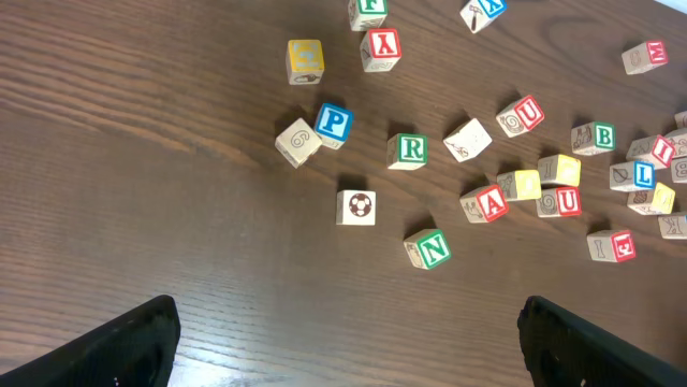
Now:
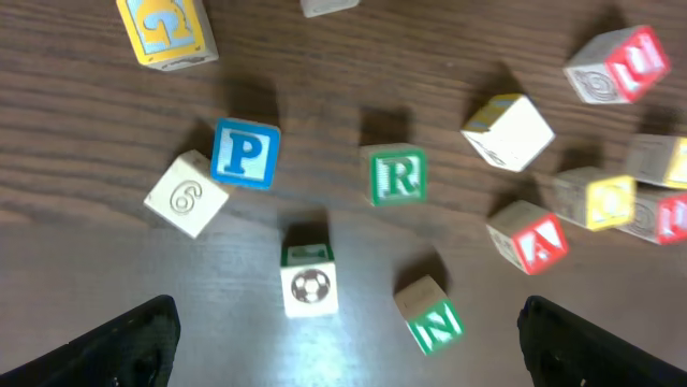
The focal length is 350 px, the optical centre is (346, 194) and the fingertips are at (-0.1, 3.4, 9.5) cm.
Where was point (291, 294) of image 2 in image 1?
[348, 208]
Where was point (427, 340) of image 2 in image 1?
[428, 257]
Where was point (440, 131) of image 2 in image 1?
[431, 140]
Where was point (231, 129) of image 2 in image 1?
[329, 108]
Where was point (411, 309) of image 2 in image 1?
[417, 237]
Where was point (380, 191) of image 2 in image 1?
[402, 155]
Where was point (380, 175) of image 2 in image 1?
[403, 145]
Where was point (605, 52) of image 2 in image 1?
[513, 106]
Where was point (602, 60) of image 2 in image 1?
[513, 108]
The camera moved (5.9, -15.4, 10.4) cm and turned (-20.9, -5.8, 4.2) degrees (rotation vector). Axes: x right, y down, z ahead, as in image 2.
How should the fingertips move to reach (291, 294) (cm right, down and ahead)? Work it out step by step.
In image 1: (348, 208)
Lens distortion: small
Without the rotation = (348, 208) rotated by (20.9, 5.8, -4.2) degrees = (381, 74)
Shift in y = 74 - 294 = -220 px
Pixels from centre = 74 - 194 = -120 px
Depth = (focal length × move down - pixels from centre × move ahead) / shift = (350 × (-15.4) - (-120) × 10.4) / (-220) = (-5390 - (-1248)) / (-220) = -4142 / (-220) = 18.8 cm
Right of the camera = (x - centre x) × depth / focal length = (291 - 346) × 18.8 / 350 = -3.0 cm
Down from the camera = (y - centre y) × depth / focal length = (294 - 194) × 18.8 / 350 = 5.4 cm
Offset = (right, down, depth) - fingertips = (-3.0, 5.4, 18.8) - (-0.1, 3.4, 9.5) = (-2.9, 2.0, 9.3) cm
Is that point where the fingertips would close? no
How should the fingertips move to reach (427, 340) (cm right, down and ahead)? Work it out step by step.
In image 1: (428, 257)
Lens distortion: small
Without the rotation = (428, 257) rotated by (20.9, 5.8, -4.2) degrees = (467, 120)
Shift in y = 120 - 340 = -220 px
Pixels from centre = 120 - 194 = -74 px
Depth = (focal length × move down - pixels from centre × move ahead) / shift = (350 × (-15.4) - (-74) × 10.4) / (-220) = (-5390 - (-769.6)) / (-220) = -4620.4 / (-220) = 21.0 cm
Right of the camera = (x - centre x) × depth / focal length = (427 - 346) × 21.0 / 350 = 4.9 cm
Down from the camera = (y - centre y) × depth / focal length = (340 - 194) × 21.0 / 350 = 8.8 cm
Offset = (right, down, depth) - fingertips = (4.9, 8.8, 21.0) - (-0.1, 3.4, 9.5) = (5.0, 5.4, 11.5) cm
Is that point where the fingertips would close? no
